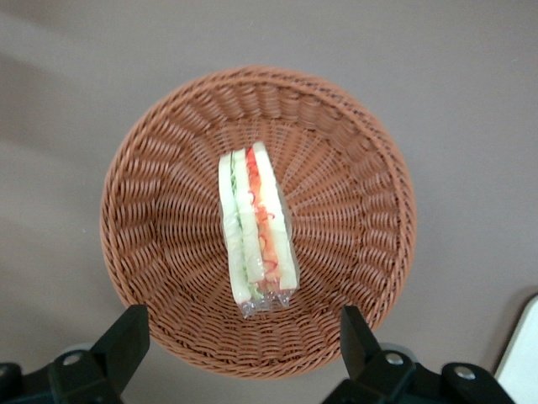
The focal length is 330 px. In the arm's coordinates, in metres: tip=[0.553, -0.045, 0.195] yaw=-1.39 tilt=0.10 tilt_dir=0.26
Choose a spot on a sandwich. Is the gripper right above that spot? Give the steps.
Sandwich: at (256, 231)
Spot straight below the gripper: (254, 272)
Error right in the image ≈ 0.002 m
Error up in the image ≈ 0.027 m
Image right, in the arm's axes = (cos(yaw), sin(yaw)) = (cos(-1.39), sin(-1.39)) = (0.180, -0.984)
Image up, in the arm's axes = (-sin(yaw), cos(yaw)) = (0.984, 0.180)
Move = error right × image right + error up × image up = 0.002 × (0.180, -0.984) + 0.027 × (0.984, 0.180) = (0.027, 0.003) m
New position = tip + move = (0.553, -0.045) + (0.027, 0.003) = (0.580, -0.042) m
Length of the move = √(0.027² + 0.003²) = 0.027 m
Lined up (within 0.02 m)? 0.027 ≥ 0.02, so no
